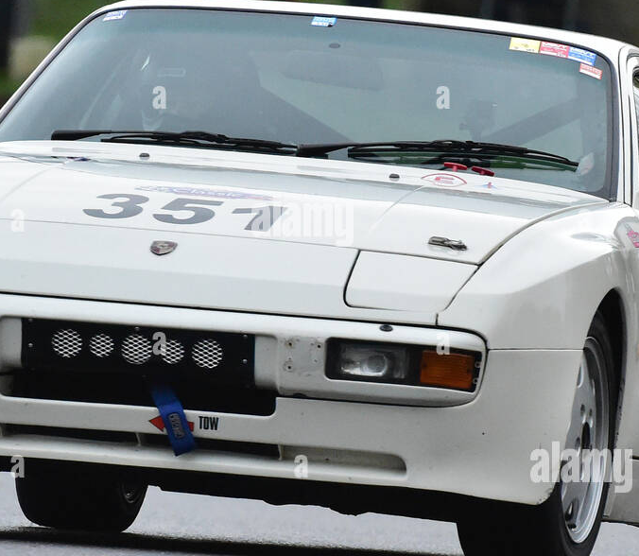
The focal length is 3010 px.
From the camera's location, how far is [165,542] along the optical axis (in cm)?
847

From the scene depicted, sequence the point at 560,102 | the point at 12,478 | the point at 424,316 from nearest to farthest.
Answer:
the point at 424,316 < the point at 560,102 < the point at 12,478

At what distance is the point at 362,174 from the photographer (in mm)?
7945

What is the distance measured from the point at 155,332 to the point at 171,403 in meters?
0.18

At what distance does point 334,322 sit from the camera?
280 inches

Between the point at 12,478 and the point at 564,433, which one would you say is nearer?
the point at 564,433

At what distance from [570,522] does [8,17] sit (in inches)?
719

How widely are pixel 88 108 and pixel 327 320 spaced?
1.69m

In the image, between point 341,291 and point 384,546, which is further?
point 384,546

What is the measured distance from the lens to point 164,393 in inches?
284

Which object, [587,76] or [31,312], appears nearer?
[31,312]

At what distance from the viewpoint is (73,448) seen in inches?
288

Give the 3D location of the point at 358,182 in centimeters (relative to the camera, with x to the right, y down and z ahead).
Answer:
(10, -25, 783)

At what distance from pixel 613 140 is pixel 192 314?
1740 mm

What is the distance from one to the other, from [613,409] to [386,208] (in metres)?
0.91

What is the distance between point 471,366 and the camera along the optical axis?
7179 mm

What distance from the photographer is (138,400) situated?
724 centimetres

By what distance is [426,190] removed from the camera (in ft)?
25.5

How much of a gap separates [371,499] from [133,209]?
0.92m

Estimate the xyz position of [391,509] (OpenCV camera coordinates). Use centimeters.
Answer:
(18, 56, 736)

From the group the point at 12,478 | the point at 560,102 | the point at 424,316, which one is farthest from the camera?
the point at 12,478

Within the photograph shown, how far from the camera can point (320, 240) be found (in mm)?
7301

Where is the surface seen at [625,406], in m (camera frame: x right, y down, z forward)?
(0.81, 0.34, 7.94)
